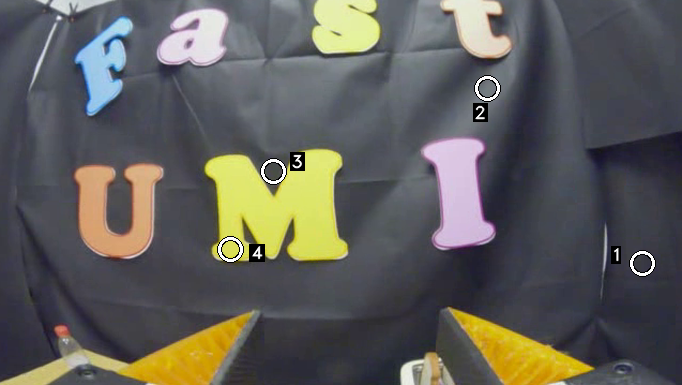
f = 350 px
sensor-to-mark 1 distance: 565 mm
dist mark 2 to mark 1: 675 mm
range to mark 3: 839 mm
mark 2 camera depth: 825 mm
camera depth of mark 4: 817 mm
